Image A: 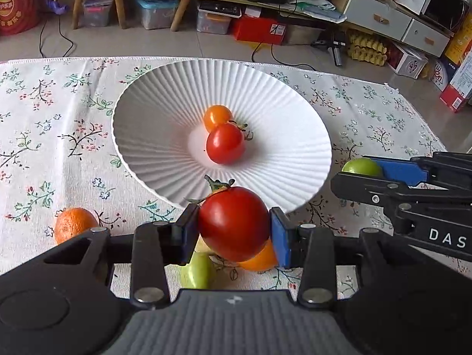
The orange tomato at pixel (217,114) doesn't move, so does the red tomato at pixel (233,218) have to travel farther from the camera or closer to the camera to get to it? Farther.
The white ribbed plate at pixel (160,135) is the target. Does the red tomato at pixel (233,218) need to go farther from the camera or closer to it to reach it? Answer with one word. Farther.
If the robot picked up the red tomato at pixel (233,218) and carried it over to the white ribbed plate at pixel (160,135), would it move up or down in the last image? Up.
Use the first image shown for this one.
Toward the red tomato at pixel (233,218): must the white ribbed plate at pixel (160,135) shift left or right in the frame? Right.
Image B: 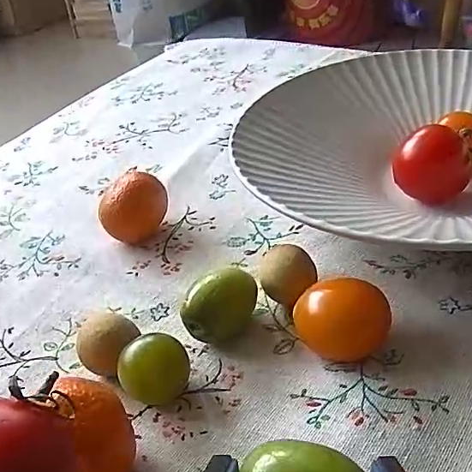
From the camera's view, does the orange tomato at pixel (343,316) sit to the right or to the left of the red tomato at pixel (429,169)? Left.
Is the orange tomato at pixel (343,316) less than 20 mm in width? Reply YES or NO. NO.
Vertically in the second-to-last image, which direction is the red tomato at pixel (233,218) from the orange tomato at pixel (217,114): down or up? Down.
